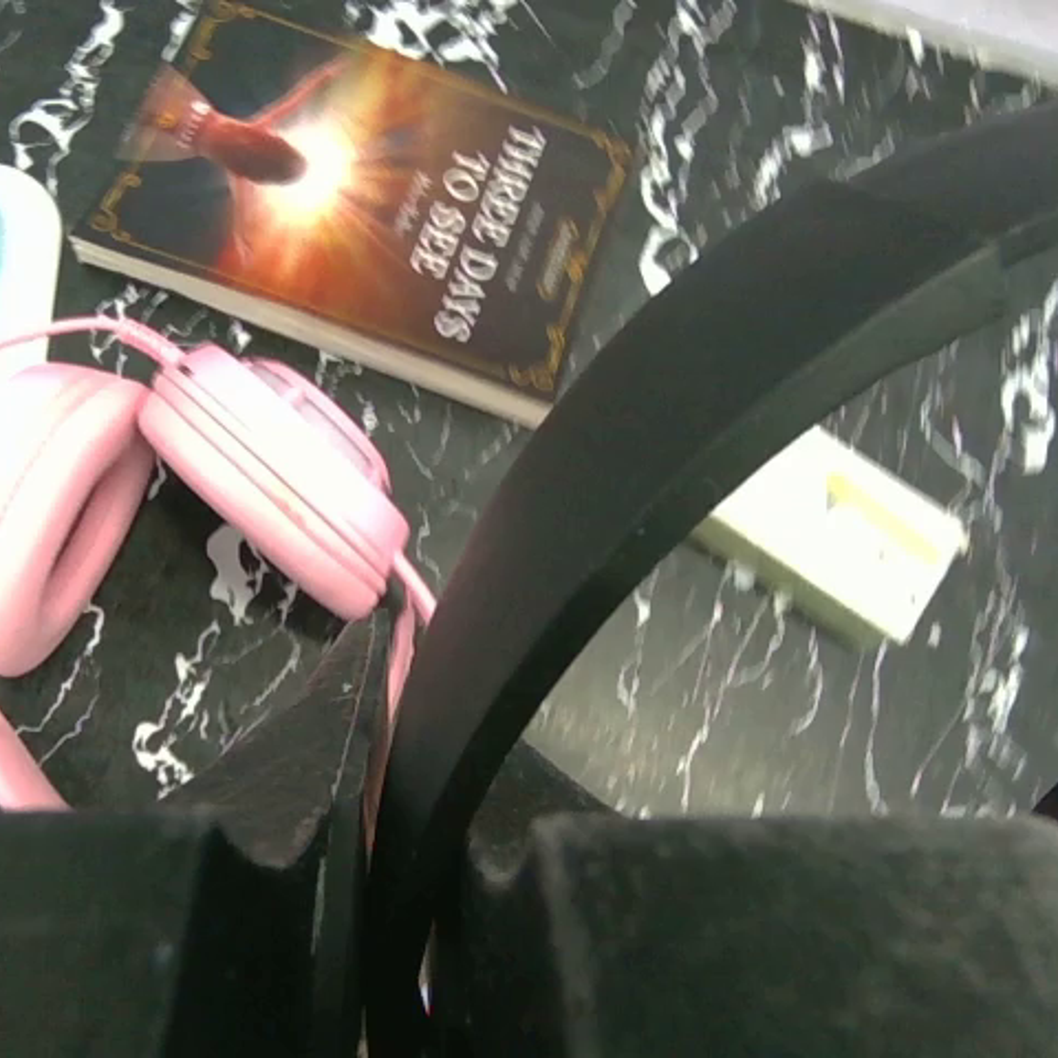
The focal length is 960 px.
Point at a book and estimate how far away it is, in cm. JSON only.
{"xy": [349, 197], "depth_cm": 40.5}
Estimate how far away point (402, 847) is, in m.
0.077
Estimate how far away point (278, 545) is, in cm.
29.1
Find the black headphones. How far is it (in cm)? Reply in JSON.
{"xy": [860, 274], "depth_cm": 6.4}
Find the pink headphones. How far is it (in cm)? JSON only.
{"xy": [36, 474], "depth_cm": 28.1}
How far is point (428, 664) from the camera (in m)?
0.084
